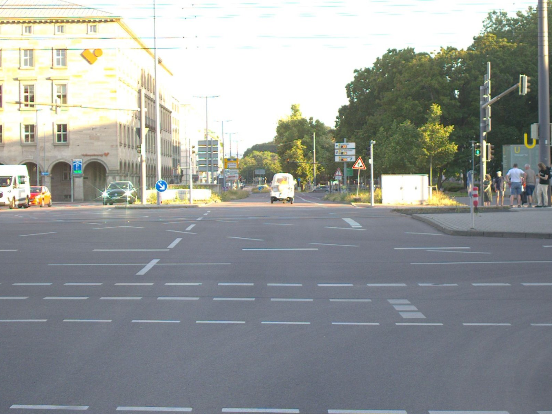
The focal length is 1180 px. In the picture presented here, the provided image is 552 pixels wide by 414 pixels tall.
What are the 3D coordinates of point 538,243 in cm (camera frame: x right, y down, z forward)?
(531, 73, 2396)

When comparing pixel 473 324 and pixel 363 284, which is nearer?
pixel 473 324

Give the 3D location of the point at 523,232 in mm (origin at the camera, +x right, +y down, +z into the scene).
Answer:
(5374, 538, 25669)

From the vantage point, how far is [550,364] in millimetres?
10096

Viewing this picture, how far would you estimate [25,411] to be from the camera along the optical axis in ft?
25.6

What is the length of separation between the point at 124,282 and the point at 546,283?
5964 mm

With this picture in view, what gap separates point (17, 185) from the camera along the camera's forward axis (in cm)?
7041

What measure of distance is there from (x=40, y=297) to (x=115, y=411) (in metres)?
7.18

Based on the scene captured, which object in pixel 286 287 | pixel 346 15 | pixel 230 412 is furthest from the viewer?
pixel 346 15

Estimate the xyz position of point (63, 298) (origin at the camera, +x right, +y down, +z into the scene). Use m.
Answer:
(-2.65, 1.14, 14.79)

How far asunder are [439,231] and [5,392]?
801 inches

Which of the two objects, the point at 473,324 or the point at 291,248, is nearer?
the point at 473,324

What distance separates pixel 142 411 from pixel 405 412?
178cm

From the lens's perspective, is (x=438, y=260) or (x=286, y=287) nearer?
(x=286, y=287)

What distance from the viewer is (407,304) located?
14417 mm

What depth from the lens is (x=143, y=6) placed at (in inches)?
1405

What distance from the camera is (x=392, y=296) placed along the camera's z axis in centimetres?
1524

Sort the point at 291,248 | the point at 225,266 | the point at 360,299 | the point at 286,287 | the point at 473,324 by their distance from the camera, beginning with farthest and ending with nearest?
the point at 291,248, the point at 225,266, the point at 286,287, the point at 360,299, the point at 473,324

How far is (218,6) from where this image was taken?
1408 inches

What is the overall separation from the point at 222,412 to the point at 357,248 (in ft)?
50.9

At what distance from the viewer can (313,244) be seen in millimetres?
24435

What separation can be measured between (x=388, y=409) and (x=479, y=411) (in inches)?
24.5

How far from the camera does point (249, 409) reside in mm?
7975
